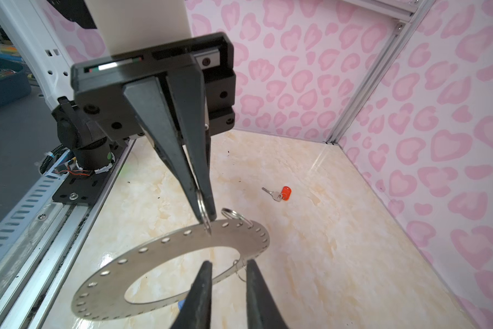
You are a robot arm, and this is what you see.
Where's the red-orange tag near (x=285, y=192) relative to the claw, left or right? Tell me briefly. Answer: The red-orange tag near (x=285, y=192) is positioned to the gripper's right.
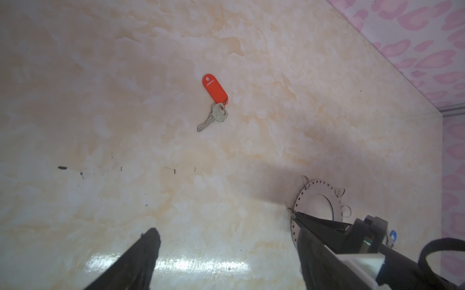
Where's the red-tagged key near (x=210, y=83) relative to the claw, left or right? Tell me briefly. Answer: The red-tagged key near (x=210, y=83) is positioned to the gripper's left.
